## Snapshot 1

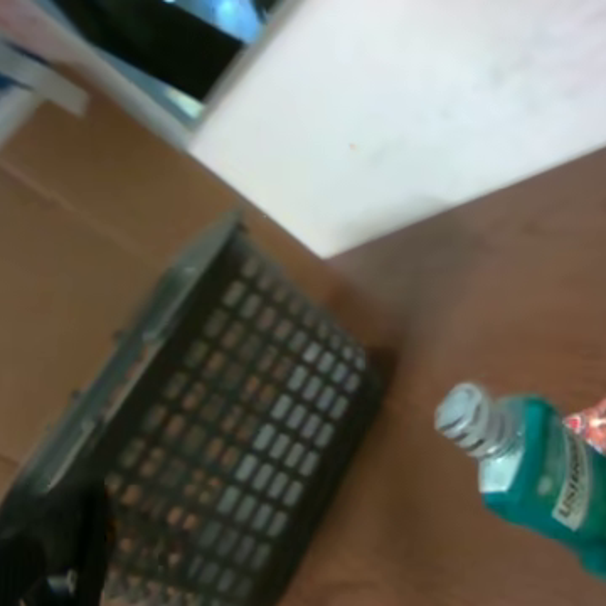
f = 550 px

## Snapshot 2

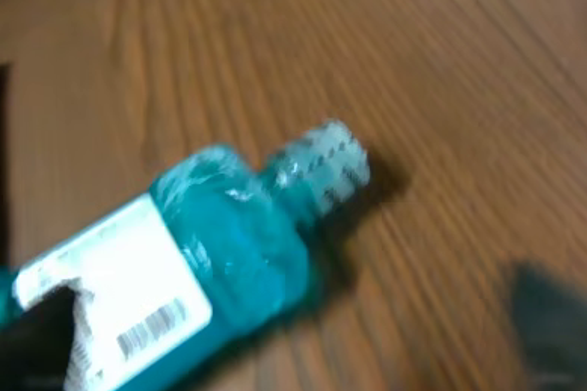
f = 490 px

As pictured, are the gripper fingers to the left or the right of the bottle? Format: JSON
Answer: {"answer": "right"}
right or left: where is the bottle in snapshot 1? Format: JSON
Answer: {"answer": "right"}
